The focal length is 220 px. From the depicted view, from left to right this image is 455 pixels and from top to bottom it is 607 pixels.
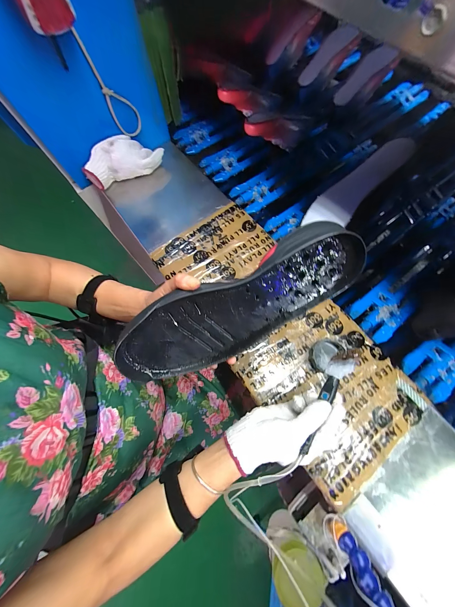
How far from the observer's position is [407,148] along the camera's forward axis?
437 mm

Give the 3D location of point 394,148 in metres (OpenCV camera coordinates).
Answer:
(0.344, -0.318, 0.446)

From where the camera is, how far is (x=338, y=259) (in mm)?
268

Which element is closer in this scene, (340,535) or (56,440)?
(56,440)

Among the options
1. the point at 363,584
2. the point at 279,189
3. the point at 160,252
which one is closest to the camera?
the point at 363,584

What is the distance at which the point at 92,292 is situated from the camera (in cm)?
33.8

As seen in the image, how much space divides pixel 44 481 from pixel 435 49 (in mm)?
1130

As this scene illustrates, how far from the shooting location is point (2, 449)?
0.540 ft

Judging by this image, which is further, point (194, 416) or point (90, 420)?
point (194, 416)

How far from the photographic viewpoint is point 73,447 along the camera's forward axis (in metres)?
0.223

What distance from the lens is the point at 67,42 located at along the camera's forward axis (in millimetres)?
360

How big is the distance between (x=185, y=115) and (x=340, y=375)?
0.858m

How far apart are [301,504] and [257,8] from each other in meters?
1.184

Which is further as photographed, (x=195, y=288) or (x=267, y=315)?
(x=267, y=315)

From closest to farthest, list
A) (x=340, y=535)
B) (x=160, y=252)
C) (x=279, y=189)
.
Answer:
(x=340, y=535) → (x=160, y=252) → (x=279, y=189)

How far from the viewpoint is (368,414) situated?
0.371 metres

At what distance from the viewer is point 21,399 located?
17.9cm

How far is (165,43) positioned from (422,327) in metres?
0.780

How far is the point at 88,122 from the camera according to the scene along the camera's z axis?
1.525 feet

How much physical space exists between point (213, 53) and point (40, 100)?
1.974 feet

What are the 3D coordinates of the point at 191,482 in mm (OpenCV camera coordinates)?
(-48, 240, 291)

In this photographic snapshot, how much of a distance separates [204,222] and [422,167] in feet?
1.778

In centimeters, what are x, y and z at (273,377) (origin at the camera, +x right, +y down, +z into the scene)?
(8.4, 13.4, 39.5)
